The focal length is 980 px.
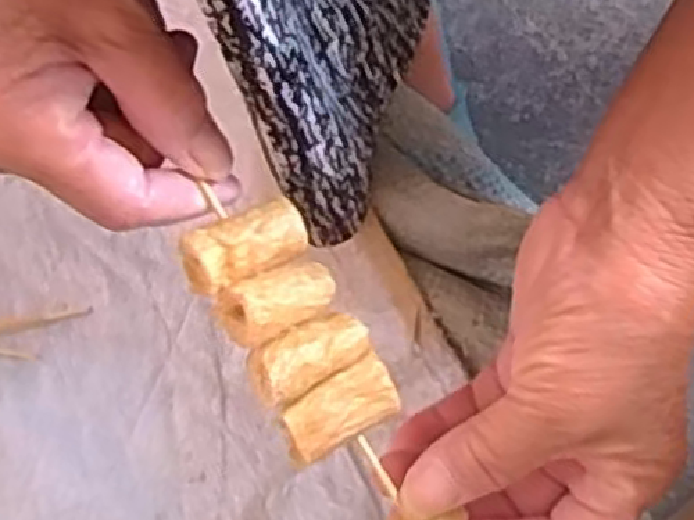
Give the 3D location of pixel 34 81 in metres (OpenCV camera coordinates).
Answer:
(-0.084, -0.048, 0.271)

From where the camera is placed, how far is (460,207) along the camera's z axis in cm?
36.4

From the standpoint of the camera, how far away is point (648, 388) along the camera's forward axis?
0.28m

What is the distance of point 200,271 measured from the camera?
30.2 centimetres

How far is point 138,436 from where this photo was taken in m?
0.45

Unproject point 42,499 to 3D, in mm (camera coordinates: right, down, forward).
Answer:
(-134, 107, 438)

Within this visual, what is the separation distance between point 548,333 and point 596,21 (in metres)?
0.29

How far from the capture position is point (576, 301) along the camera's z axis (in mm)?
278

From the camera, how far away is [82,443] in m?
0.45

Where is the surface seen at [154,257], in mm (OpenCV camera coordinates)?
(-93, -1, 485)

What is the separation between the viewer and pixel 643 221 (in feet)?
0.90

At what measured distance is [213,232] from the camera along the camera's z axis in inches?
11.89

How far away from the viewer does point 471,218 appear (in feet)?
1.20
